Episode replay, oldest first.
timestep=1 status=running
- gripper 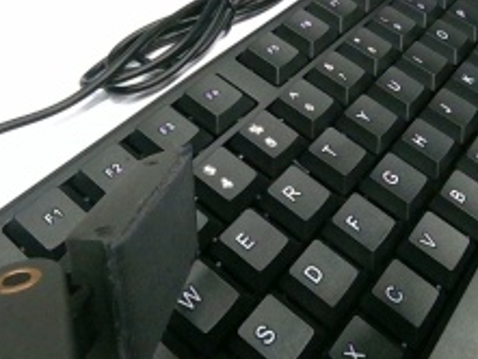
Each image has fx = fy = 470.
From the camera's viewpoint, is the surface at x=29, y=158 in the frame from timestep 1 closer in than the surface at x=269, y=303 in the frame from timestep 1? no
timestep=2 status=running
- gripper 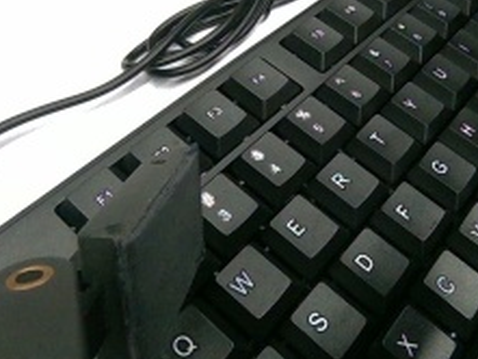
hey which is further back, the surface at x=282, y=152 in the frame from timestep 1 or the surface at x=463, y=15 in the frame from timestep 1 surface at x=463, y=15 in the frame from timestep 1
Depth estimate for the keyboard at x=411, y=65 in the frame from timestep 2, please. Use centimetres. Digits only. 15.2
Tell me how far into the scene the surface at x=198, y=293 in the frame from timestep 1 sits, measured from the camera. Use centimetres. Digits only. 11.6
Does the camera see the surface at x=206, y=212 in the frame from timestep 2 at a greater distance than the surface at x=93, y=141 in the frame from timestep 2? no
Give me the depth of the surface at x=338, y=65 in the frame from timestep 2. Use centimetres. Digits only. 15.2
